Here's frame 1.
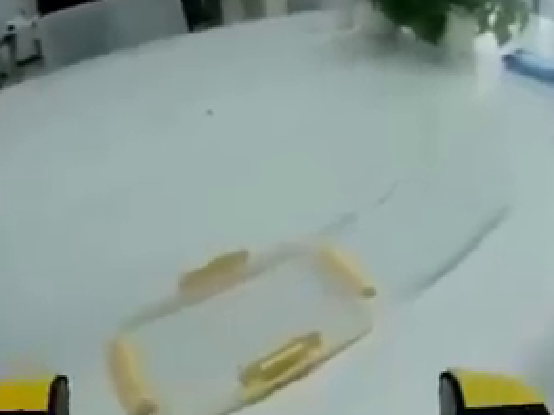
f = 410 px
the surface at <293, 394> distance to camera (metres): 0.250
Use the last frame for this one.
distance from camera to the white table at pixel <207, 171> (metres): 0.473
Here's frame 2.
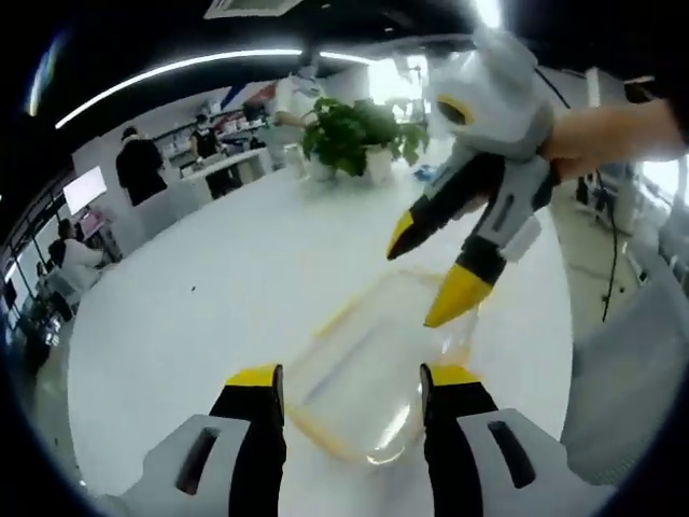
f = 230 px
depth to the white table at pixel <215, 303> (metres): 0.327
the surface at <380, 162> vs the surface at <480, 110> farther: surface at <380, 162>
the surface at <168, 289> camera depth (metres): 0.373
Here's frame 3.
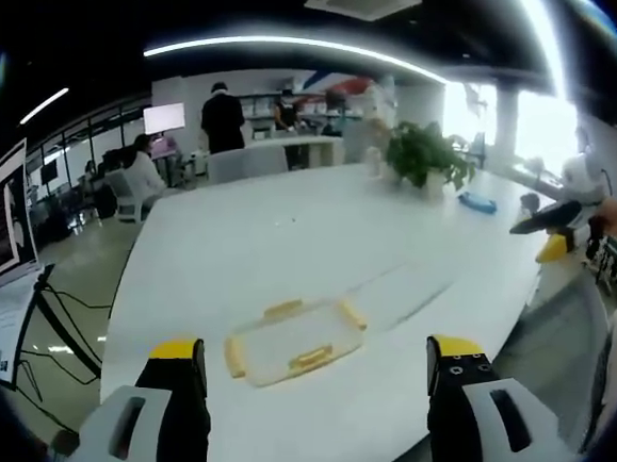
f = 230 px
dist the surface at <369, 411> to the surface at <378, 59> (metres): 5.813
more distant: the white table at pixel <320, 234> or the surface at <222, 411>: white table at pixel <320, 234>
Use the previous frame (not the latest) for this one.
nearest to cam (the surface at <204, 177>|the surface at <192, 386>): surface at <192, 386>
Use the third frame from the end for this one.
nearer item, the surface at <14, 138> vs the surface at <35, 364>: surface at <35, 364>
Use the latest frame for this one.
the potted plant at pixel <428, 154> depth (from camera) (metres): 0.707
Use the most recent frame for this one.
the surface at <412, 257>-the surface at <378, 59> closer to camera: surface at <412, 257>
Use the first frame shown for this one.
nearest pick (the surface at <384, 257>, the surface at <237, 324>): surface at <237, 324>
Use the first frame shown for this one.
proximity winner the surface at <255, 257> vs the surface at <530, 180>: surface at <255, 257>
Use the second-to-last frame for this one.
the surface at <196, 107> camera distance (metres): 3.038
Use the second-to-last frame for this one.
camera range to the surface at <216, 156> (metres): 3.210
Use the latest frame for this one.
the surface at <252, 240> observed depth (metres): 0.563
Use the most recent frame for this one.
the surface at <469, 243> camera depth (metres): 0.506
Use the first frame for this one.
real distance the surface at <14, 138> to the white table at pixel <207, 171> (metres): 0.404
